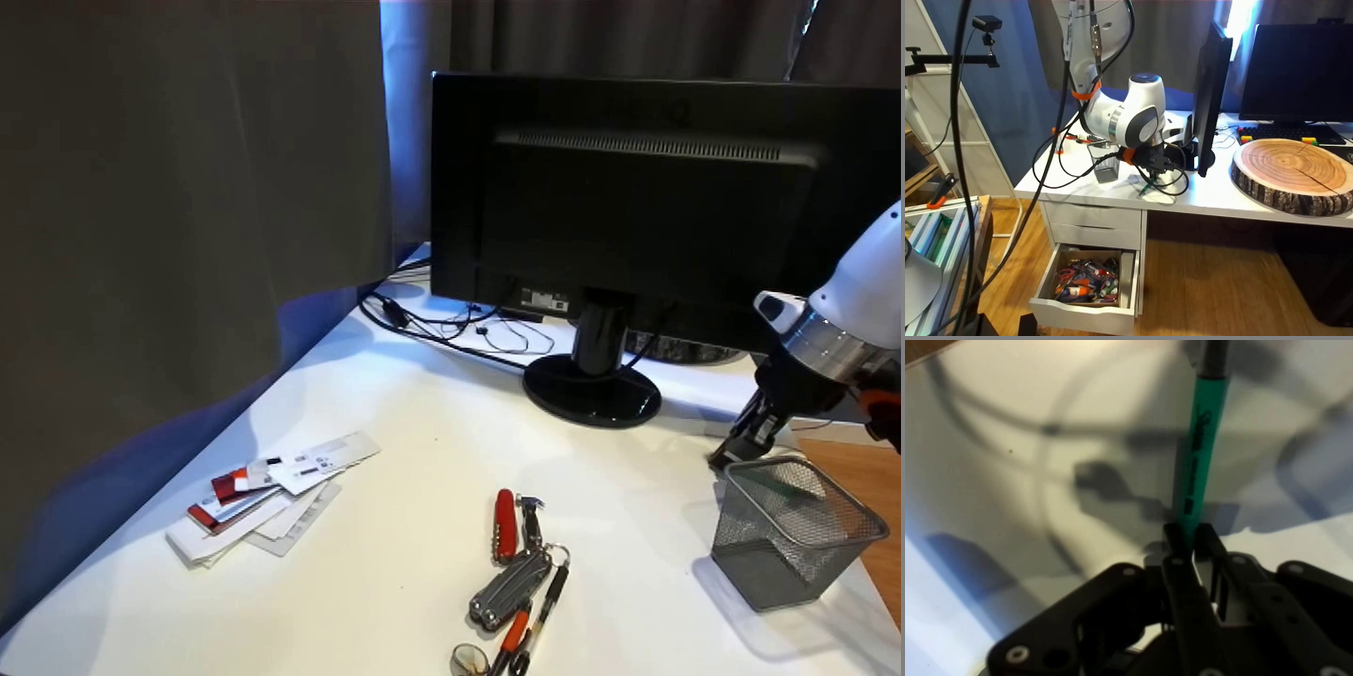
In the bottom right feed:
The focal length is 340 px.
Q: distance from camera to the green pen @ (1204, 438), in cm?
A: About 13.0 cm.
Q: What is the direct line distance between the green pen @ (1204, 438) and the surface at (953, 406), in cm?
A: About 9.9 cm.
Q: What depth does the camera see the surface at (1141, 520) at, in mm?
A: About 169 mm.
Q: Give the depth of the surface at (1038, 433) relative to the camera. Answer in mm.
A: About 141 mm.
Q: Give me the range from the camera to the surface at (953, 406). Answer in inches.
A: About 5.3 in.
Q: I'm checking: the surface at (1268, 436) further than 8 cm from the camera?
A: Yes.
